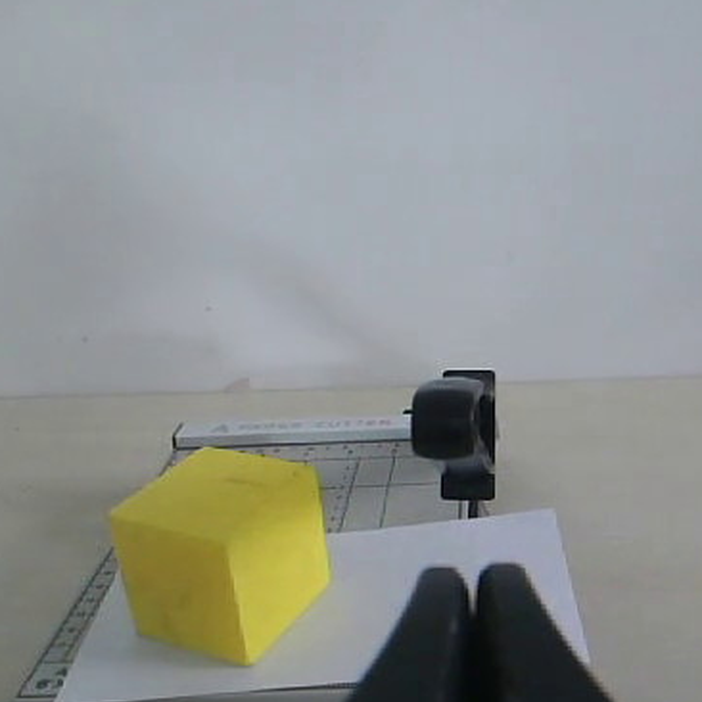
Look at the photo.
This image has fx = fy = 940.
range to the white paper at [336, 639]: 15.6in
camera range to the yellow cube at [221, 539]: 14.3in
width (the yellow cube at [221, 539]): 3.3in
